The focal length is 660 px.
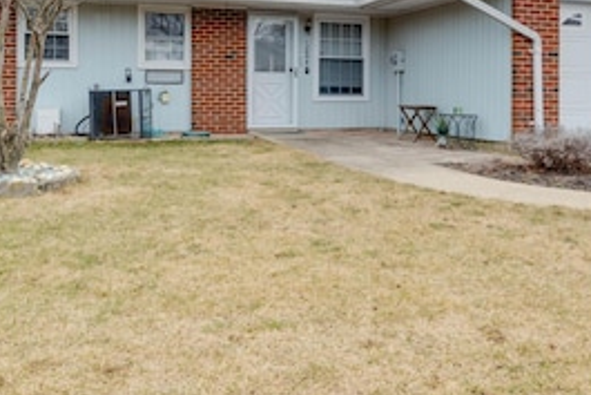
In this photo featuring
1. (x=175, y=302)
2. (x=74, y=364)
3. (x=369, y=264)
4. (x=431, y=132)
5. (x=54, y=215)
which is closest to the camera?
(x=74, y=364)

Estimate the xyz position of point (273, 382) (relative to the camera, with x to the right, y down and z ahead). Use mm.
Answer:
(-84, 700, 2718)

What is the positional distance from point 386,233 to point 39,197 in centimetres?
325

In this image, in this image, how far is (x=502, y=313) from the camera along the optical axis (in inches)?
135

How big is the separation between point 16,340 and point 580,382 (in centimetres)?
240

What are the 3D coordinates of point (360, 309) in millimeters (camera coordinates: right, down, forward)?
(333, 546, 3488)

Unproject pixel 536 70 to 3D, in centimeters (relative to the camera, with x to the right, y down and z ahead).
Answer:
(343, -182, 912)

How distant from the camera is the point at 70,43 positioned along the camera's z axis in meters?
10.8

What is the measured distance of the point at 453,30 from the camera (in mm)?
10513

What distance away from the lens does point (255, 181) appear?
276 inches

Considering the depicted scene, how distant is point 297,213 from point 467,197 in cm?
172

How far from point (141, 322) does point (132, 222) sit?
2.05 meters

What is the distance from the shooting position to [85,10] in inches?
426

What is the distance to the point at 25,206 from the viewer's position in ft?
18.9

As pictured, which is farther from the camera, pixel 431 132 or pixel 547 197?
pixel 431 132

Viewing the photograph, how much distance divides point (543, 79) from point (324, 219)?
5.44 m

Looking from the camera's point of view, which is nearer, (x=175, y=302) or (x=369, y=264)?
(x=175, y=302)

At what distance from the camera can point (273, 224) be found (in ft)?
17.1

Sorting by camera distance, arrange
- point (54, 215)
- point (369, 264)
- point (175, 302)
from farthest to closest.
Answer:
point (54, 215) → point (369, 264) → point (175, 302)

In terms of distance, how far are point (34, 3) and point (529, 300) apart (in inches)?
269

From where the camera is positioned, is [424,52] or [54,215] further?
[424,52]

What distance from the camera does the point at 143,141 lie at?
34.6ft

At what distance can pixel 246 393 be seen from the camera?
2.63 m
